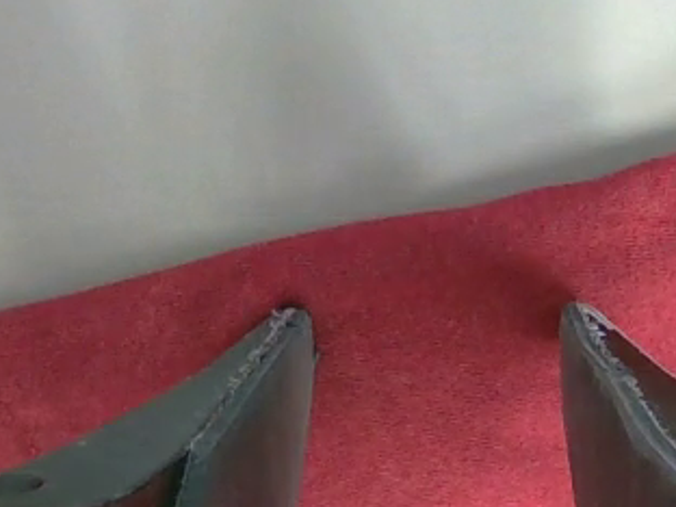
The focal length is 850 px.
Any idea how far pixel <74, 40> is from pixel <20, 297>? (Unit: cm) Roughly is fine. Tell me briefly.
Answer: The actual distance between pixel <74, 40> and pixel <20, 297> is close to 5 centimeters.
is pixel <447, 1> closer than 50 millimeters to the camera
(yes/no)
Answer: No
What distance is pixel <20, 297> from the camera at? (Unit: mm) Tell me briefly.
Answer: Pixel <20, 297> is at a depth of 153 millimeters.
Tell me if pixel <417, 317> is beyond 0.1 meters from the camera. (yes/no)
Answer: Yes
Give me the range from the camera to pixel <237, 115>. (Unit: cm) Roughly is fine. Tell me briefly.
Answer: From the viewpoint of this photo, pixel <237, 115> is 14 centimeters away.
